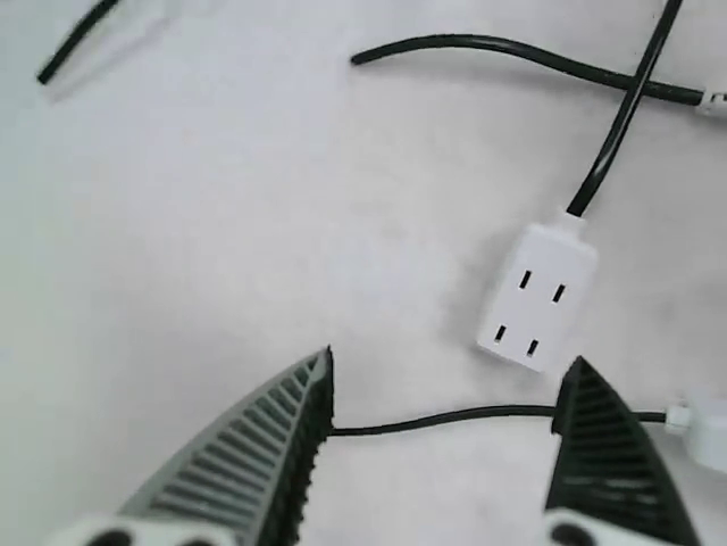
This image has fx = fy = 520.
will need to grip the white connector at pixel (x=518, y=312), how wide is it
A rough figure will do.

3 centimetres

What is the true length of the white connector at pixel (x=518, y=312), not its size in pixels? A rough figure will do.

5 centimetres

